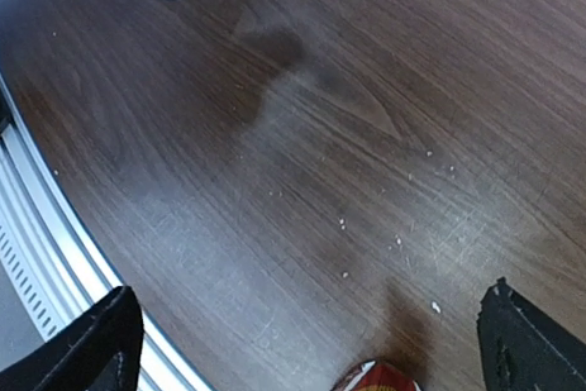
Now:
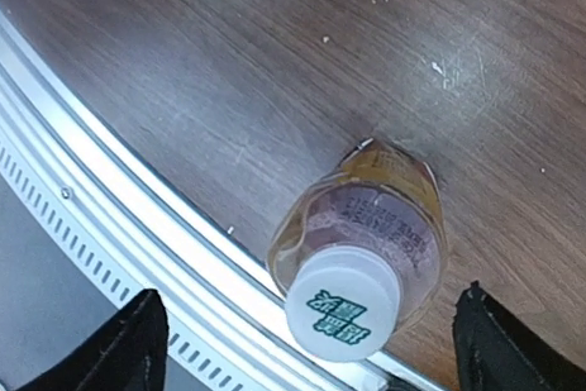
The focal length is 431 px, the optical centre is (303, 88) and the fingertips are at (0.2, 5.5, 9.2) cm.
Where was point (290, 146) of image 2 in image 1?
[304, 356]
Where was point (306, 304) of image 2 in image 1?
out of view
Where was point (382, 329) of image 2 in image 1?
out of view
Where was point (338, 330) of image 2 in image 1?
out of view
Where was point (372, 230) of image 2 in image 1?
out of view
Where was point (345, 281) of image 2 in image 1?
out of view
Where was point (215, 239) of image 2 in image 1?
out of view
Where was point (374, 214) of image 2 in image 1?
out of view
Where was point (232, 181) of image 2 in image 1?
[249, 375]
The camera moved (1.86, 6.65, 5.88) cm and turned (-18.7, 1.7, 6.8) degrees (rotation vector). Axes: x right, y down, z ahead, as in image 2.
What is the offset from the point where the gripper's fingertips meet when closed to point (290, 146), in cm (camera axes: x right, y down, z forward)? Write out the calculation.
Same point in image 1: (304, 356)
Lens distortion: too large to triangulate
Estimated depth: about 29.1 cm
Right of the camera = (x - centre x) * depth / focal length = (290 - 303) * 29.1 / 431 = -0.9 cm
Down from the camera = (y - centre y) * depth / focal length = (146 - 88) * 29.1 / 431 = 3.9 cm
Offset = (right, down, depth) - fingertips = (-0.9, 3.9, 29.1) - (0.2, 5.5, 9.2) = (-1.1, -1.6, 19.9) cm
Between the fingers? no
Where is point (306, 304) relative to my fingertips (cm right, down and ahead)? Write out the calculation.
Same point in image 1: out of view, so can't triangulate
Estimated depth: about 9.7 cm
Right of the camera: about 0.1 cm
Down from the camera: about 5.3 cm
Offset = (right, down, depth) - fingertips = (0.1, 5.3, 9.7) - (0.2, 5.5, 9.2) = (-0.1, -0.2, 0.5) cm
Between the fingers? yes
